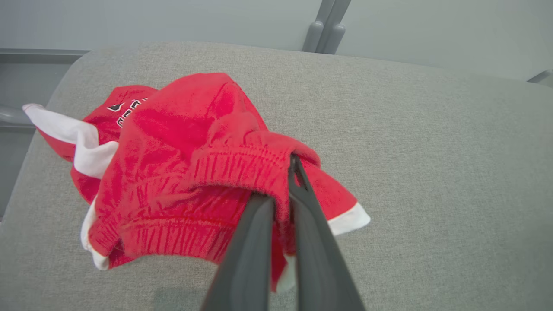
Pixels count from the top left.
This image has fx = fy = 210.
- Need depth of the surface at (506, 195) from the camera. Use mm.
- 280 millimeters
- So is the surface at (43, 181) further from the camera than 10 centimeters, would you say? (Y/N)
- Y
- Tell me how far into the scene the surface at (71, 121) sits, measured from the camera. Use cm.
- 18.5 centimeters
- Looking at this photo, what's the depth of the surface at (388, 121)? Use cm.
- 29.5 centimeters
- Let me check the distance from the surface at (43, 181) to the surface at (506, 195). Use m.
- 0.571 meters
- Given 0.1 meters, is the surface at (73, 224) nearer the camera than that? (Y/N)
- N
